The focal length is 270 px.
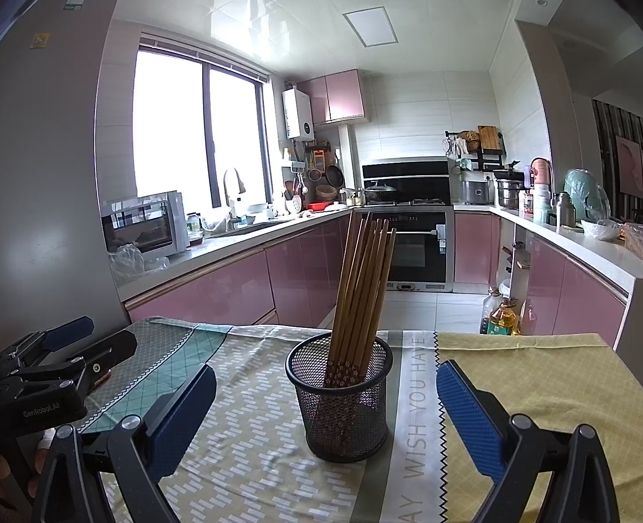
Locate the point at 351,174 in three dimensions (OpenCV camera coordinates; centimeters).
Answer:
(31.3, -93.8, 280.8)

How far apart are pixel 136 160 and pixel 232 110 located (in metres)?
1.063

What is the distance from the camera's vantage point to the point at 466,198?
7.068 ft

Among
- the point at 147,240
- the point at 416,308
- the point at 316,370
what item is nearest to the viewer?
the point at 316,370

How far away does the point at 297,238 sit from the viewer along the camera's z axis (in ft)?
5.059

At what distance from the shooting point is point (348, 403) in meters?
0.178

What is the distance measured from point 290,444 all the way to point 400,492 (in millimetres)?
118

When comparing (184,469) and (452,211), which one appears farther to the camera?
(452,211)

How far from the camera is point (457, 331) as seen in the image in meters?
1.644

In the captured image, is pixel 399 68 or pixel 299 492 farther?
pixel 399 68

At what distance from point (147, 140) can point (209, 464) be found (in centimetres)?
164.0

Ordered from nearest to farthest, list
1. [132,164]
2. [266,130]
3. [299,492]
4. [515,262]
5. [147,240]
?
[299,492] → [147,240] → [132,164] → [515,262] → [266,130]

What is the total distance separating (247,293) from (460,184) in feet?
7.549

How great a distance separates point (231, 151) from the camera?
1982 mm

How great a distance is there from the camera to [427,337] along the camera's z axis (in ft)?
1.199

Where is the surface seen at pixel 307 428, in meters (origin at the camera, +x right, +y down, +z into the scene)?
(-0.013, 0.147, 0.210)

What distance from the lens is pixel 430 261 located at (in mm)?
2273

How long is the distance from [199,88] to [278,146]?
3.067 feet

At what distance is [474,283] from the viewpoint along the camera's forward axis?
7.084 ft

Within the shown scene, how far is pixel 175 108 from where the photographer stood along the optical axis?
139.3cm

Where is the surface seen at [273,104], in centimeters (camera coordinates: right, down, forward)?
(-44.2, -148.6, 223.3)

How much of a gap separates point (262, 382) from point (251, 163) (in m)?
2.227

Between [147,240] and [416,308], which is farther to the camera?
[416,308]
